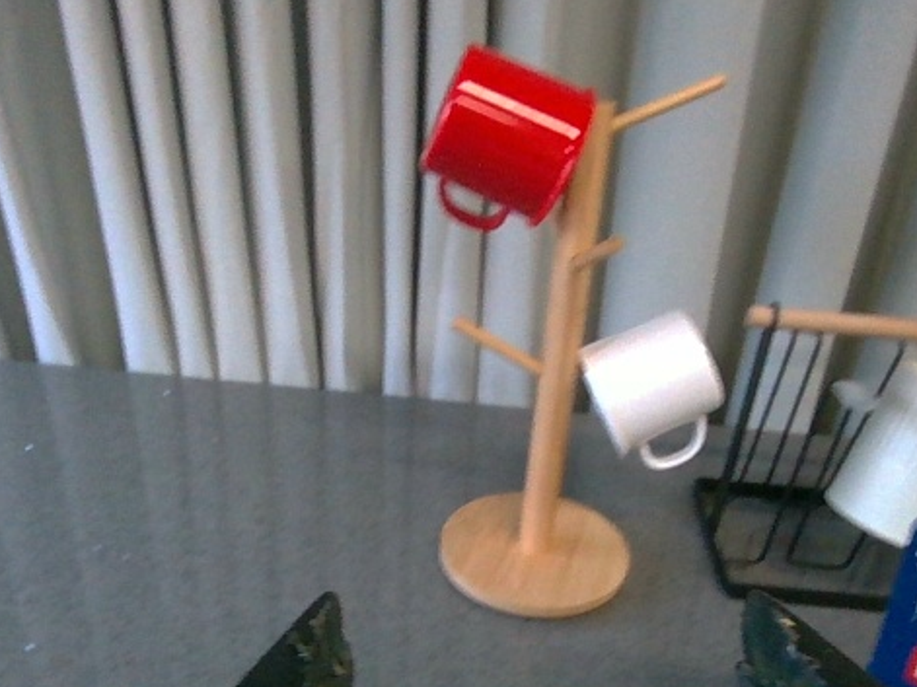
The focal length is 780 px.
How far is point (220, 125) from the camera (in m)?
0.61
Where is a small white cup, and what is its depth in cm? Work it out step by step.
Position in the image: (655, 386)
Endpoints: (600, 418), (717, 371)
Apparent span = sqrt((717 - 600)**2 + (418 - 371)**2) = 126 px
True span ~ 7.0 cm
Depth = focal length * true span / apparent span = 780 * 7.0 / 126 = 43.3 cm
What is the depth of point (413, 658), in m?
0.43
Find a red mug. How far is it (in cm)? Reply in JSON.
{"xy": [503, 133], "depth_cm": 35.1}
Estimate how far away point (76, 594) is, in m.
0.46
